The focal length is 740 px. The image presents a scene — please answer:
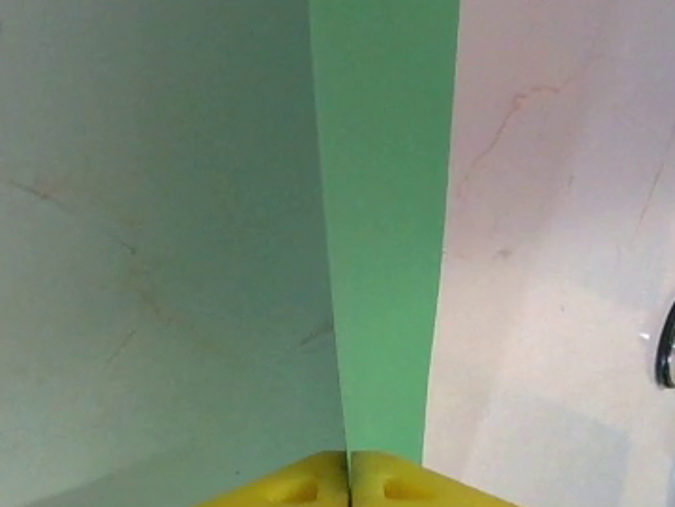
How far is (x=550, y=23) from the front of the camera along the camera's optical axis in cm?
18.3

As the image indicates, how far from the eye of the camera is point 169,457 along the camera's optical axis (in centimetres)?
12.9

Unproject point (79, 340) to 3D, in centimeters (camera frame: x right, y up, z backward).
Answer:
(-3.9, -1.3, -11.1)

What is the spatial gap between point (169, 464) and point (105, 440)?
0.049 feet

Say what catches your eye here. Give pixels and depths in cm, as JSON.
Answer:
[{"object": "paper", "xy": [385, 104], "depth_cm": 14.4}]

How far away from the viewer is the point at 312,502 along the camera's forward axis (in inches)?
3.09

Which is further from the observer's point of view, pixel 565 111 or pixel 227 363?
pixel 565 111

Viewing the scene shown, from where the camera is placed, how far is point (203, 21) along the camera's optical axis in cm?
11.1

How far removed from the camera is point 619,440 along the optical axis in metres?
0.30

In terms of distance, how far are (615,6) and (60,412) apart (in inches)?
7.10

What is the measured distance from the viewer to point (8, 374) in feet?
0.34

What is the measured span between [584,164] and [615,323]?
7.8 cm

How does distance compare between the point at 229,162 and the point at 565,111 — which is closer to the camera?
the point at 229,162

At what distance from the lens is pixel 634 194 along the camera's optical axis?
25.1 centimetres

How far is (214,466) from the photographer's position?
5.44 inches

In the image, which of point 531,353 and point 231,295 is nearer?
point 231,295

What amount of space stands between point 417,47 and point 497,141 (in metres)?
0.04

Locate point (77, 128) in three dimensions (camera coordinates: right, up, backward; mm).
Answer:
(-36, 17, -102)
